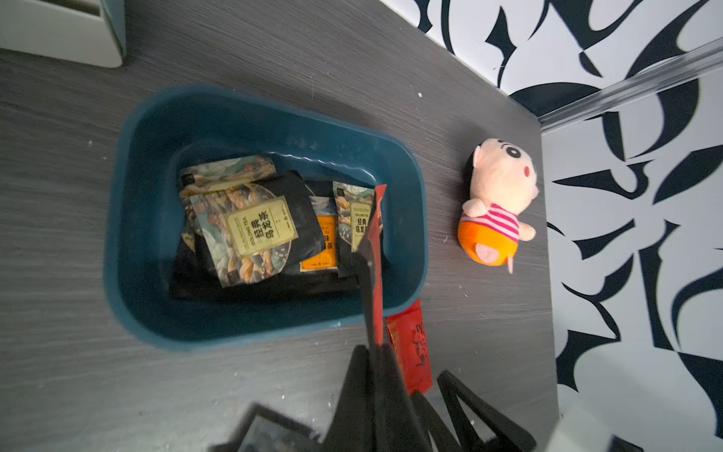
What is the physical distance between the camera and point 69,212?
177 mm

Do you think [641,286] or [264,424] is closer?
[264,424]

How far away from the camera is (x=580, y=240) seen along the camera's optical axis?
22.64 inches

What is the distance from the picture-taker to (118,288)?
0.141 m

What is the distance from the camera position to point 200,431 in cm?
20.0

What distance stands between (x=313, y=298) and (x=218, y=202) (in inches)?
4.55

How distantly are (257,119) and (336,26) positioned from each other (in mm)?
207

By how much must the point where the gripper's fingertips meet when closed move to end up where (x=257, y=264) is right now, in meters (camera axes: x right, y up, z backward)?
(-0.091, 0.015, -0.116)

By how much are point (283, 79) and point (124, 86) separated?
0.445 feet

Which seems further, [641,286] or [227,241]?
[641,286]

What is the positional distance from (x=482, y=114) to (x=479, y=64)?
0.100 m

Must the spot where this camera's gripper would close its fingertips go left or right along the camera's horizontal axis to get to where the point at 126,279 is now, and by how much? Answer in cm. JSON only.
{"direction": "left", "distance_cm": 14.6}

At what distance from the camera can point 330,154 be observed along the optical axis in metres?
0.270

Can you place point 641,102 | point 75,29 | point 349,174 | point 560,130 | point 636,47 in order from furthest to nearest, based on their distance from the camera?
1. point 560,130
2. point 641,102
3. point 636,47
4. point 349,174
5. point 75,29

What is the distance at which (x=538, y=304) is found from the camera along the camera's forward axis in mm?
515

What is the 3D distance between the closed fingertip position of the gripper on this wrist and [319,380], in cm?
19.7

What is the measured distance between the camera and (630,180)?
52.1cm

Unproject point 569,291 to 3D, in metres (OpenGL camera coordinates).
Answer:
(0.464, -0.155, -0.576)

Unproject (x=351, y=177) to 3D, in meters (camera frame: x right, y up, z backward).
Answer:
(-0.016, 0.046, -0.301)

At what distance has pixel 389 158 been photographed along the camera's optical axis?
277 mm

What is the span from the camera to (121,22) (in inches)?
7.44

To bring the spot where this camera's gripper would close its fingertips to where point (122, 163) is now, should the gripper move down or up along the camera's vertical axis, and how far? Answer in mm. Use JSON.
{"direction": "up", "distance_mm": 81}

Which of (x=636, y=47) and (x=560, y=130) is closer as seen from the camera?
(x=636, y=47)

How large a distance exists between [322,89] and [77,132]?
0.708 ft

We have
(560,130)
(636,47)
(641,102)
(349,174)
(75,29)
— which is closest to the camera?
(75,29)

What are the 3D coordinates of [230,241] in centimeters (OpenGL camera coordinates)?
(-10.9, -1.7, -20.3)

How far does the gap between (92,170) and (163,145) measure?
5.1cm
